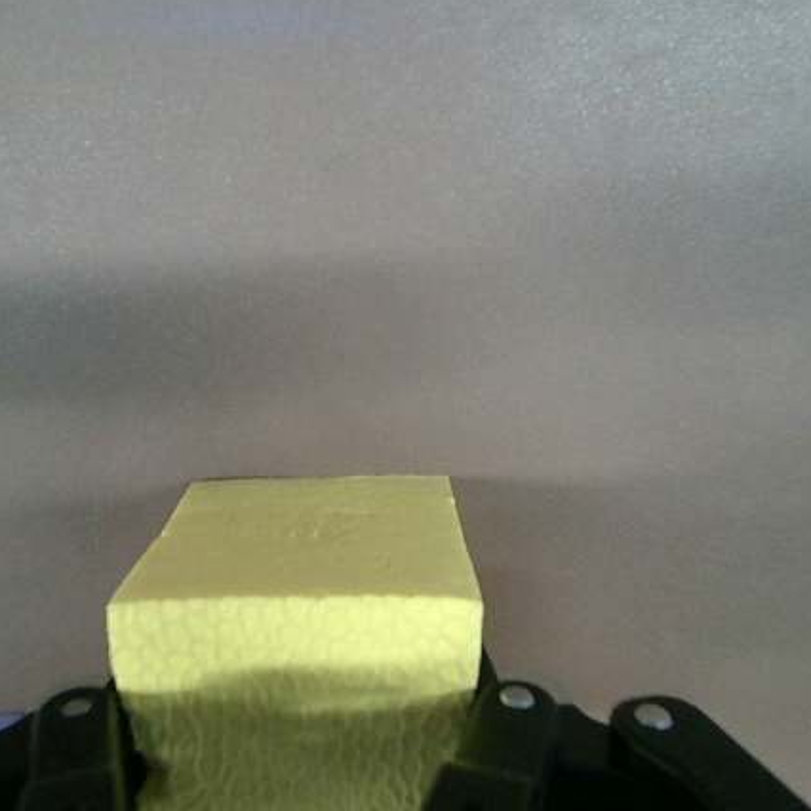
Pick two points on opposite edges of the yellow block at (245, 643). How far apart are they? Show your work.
True span ≈ 5.5 cm
Endpoints: (111, 643), (480, 643)
Span in pixels = 480 - 111 = 369 px
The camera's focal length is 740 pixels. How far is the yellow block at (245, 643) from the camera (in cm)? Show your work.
Distance from the camera = focal length · true span / span in pixels = 740 · 5.5 / 369 = 11.0 cm
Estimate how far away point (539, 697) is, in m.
0.113
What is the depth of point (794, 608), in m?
0.170
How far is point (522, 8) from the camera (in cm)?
14.7
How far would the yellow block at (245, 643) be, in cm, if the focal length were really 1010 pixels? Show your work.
Distance from the camera = focal length · true span / span in pixels = 1010 · 5.5 / 369 = 15.1 cm
